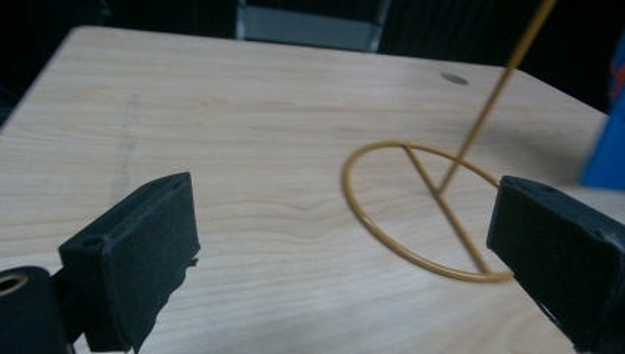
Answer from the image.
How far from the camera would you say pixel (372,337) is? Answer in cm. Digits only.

16.3

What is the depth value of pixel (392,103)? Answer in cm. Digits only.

40.5

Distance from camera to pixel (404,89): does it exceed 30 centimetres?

Yes.

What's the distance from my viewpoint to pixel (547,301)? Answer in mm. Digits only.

74

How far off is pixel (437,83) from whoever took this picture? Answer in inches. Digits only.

19.9

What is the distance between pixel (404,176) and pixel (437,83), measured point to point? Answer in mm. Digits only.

293

